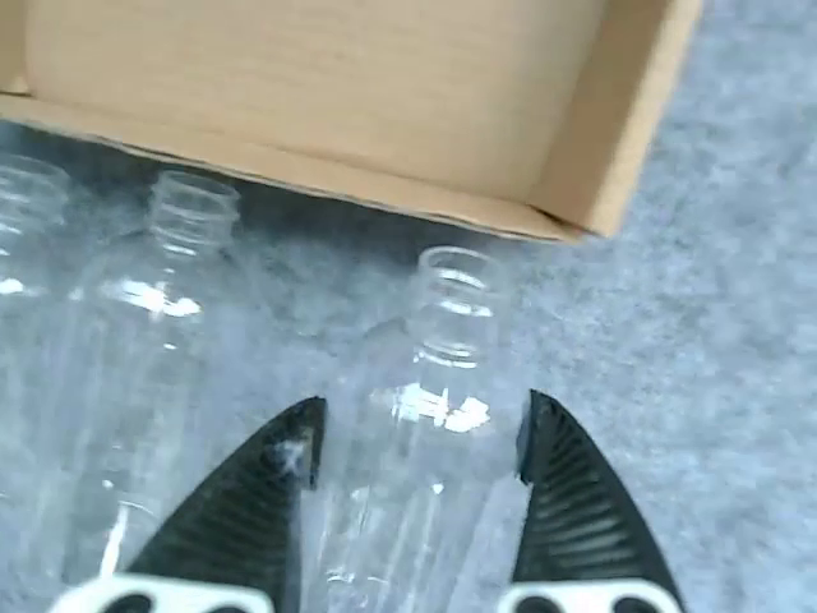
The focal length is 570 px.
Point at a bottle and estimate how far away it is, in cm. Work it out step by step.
Pixel: (160, 300)
Endpoints: (63, 358), (203, 400)
Apparent size = sqrt((203 - 63)**2 + (400 - 358)**2) = 146 px
Real size ~ 4.3 cm
Distance = focal length * real size / apparent size = 570 * 4.3 / 146 = 16.8 cm
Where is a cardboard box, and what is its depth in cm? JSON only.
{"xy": [494, 115], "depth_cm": 14.7}
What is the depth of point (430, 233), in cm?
15.6
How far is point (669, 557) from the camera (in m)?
0.185
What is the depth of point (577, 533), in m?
0.087
